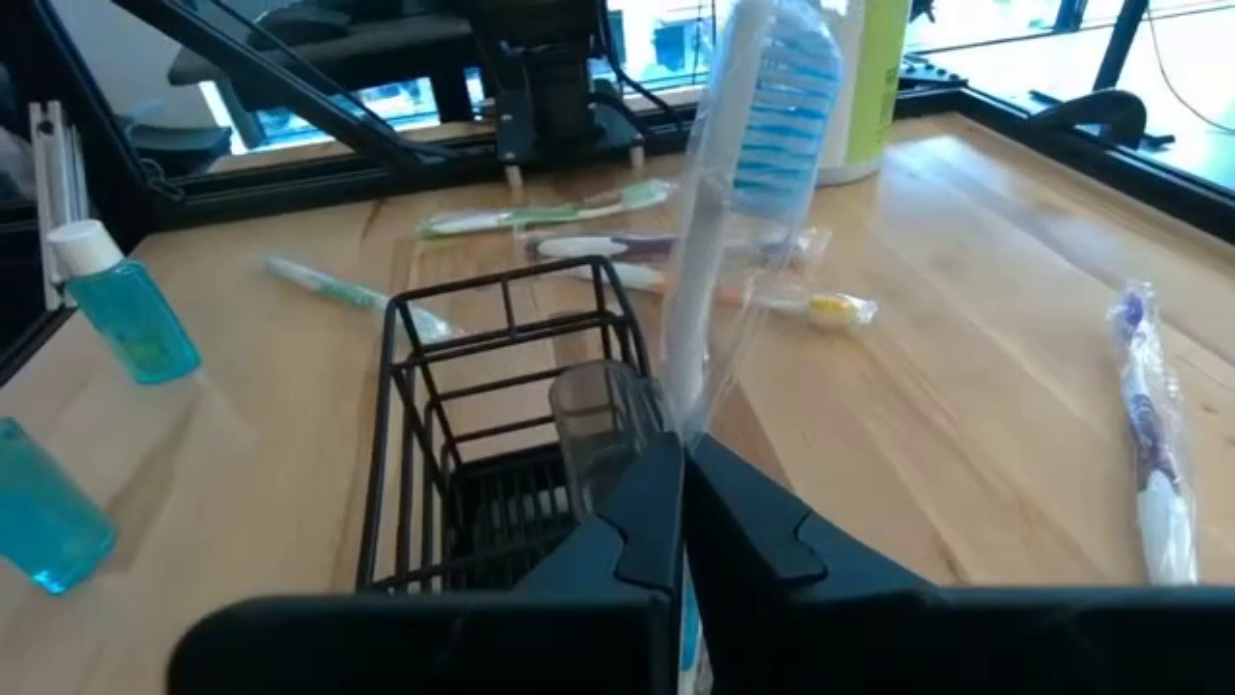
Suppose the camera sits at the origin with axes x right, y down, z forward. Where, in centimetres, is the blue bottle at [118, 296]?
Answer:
(-26.4, -2.6, 32.0)
